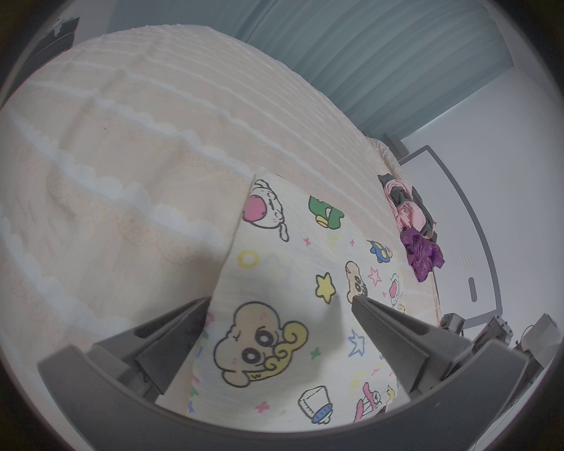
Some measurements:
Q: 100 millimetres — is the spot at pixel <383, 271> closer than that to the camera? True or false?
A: False.
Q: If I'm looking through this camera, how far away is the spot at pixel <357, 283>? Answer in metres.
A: 0.128 metres.
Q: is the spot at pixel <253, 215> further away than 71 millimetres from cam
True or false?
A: True.
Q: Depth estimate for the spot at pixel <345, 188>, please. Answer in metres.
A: 0.272 metres.
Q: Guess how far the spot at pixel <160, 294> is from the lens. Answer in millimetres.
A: 68 millimetres.
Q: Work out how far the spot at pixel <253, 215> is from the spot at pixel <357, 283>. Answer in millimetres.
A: 112 millimetres.
